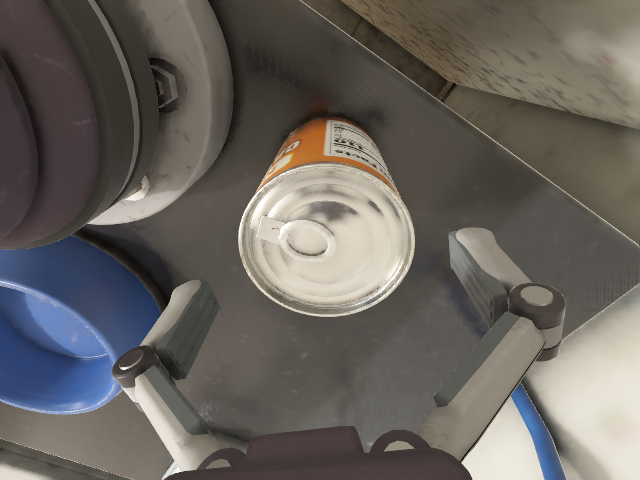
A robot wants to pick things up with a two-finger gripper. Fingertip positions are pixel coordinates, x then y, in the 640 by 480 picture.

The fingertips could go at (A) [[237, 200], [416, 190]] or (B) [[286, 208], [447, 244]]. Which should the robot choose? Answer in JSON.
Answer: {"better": "A", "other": "finger_hits_object"}

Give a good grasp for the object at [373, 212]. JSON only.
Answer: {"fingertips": [[239, 213], [416, 220]]}

